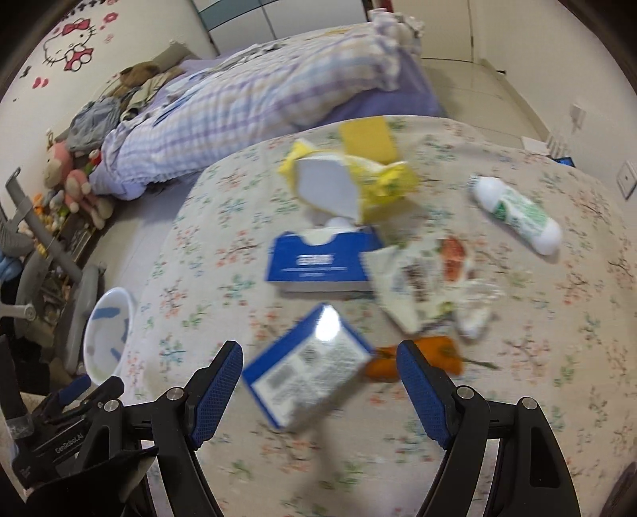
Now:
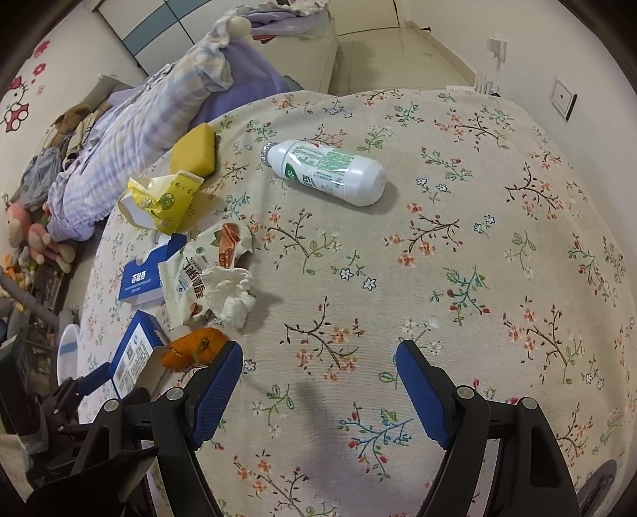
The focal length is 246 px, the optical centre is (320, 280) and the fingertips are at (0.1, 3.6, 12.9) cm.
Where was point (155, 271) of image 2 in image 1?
[354, 260]
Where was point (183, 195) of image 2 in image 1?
[403, 188]
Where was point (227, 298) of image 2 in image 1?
[476, 310]
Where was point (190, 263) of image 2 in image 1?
[415, 264]
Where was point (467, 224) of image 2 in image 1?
[592, 284]
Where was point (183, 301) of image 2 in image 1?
[408, 303]
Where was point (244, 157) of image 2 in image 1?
[434, 170]
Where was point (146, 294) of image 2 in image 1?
[325, 284]
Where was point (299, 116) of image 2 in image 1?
[477, 151]
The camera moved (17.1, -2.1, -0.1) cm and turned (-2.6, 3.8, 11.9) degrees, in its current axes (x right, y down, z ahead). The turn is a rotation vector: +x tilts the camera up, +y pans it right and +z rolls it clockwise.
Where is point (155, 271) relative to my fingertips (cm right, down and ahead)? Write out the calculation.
Same point in image 1: (354, 260)
Lens distortion: too large to triangulate
Depth ≈ 20.2 cm
Right of the camera ≈ -16.2 cm
Down from the camera ≈ -0.9 cm
Offset = (right, down, depth) - fingertips = (-16.2, -0.9, 20.2) - (0.1, 3.6, 12.9) = (-16.3, -4.5, 7.3) cm
Is that point where the fingertips would close? no
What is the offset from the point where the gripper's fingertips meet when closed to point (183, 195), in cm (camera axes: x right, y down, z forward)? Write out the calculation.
Same point in image 1: (403, 188)
Lens distortion: too large to triangulate
Depth ≈ 19.6 cm
Right of the camera ≈ -13.0 cm
Down from the camera ≈ -8.0 cm
Offset = (right, down, depth) - fingertips = (-13.0, -8.0, 19.6) - (0.1, 3.6, 12.9) = (-13.1, -11.6, 6.7) cm
Is that point where the fingertips would close? no
